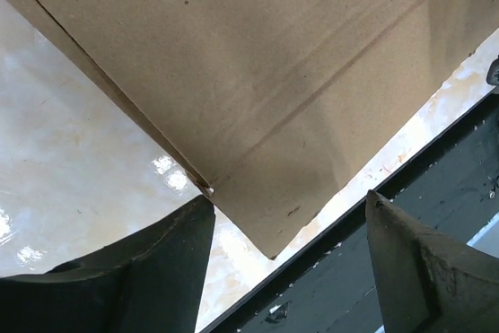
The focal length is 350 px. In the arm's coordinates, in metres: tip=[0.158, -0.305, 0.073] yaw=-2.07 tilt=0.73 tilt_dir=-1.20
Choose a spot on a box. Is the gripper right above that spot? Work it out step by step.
Box: at (273, 61)
Going straight down, the gripper lands at: (286, 200)
Offset right in the image ~ -0.006 m
Offset up in the image ~ 0.058 m
Image right, in the arm's axes = (cos(yaw), sin(yaw)) = (cos(-2.07), sin(-2.07)) = (-0.479, -0.878)
Image up, in the arm's axes = (-sin(yaw), cos(yaw)) = (0.878, -0.479)
Move = offset right * image right + offset up * image up = -0.006 * (-0.479, -0.878) + 0.058 * (0.878, -0.479) = (0.054, -0.023) m
Goal = tip + move = (0.158, -0.305) + (0.054, -0.023) = (0.212, -0.328) m
Distance to move = sqrt(0.054**2 + (-0.023)**2) = 0.059 m
Lined up (within 0.02 m)? 0.059 >= 0.02, so no
